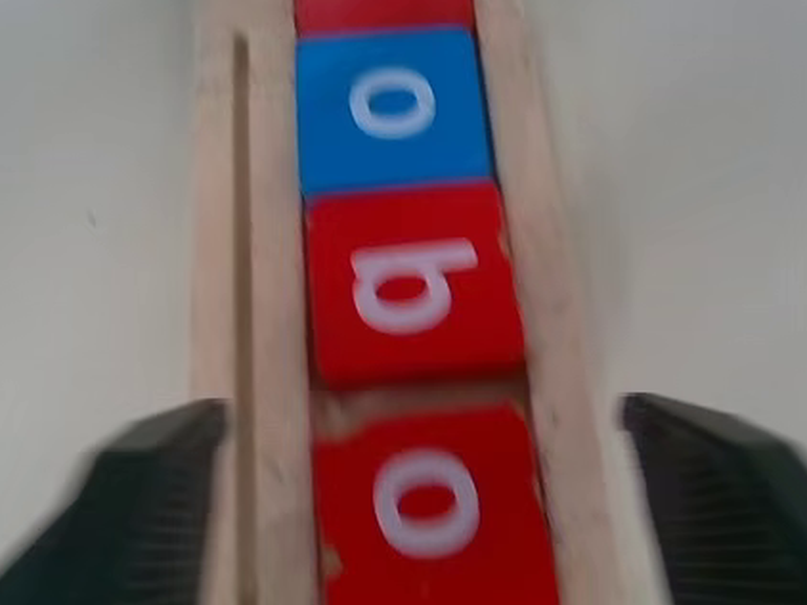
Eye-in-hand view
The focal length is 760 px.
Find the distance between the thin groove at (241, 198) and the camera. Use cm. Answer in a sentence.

The distance between the lens and the thin groove at (241, 198) is 12.5cm.

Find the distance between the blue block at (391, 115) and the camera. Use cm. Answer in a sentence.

The distance between the lens and the blue block at (391, 115) is 12.3cm.

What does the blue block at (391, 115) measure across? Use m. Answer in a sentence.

The physical width of the blue block at (391, 115) comes out to 0.030m.

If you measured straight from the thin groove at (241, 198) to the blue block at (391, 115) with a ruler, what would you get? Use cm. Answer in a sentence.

The thin groove at (241, 198) and the blue block at (391, 115) are 2.8cm apart.

